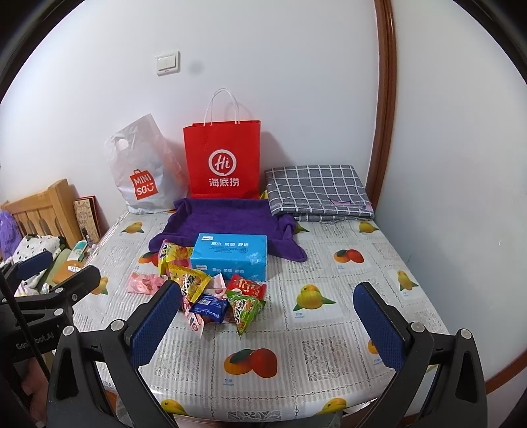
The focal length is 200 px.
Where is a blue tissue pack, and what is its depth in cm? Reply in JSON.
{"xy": [229, 254], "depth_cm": 39.1}
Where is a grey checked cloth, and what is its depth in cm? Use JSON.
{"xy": [312, 192], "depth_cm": 64.8}
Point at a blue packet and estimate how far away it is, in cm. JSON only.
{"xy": [211, 307], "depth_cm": 30.5}
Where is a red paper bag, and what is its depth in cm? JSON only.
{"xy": [222, 152], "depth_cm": 55.9}
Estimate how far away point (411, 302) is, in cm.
33.9
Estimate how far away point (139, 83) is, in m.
0.50
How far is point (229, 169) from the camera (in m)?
0.59
